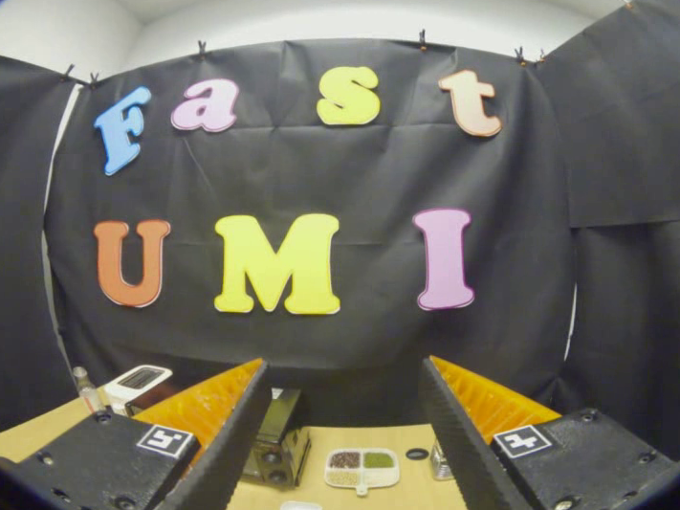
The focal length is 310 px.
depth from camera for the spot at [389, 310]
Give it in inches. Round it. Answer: 31 inches.
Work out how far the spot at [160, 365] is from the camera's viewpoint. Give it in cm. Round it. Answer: 79 centimetres.
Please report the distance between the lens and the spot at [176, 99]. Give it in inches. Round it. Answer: 32 inches.
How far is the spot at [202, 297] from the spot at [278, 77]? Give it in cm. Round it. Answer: 81 centimetres.
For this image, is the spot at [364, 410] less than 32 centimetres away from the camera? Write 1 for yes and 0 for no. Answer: 0
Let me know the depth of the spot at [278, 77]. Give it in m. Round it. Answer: 0.81 metres.
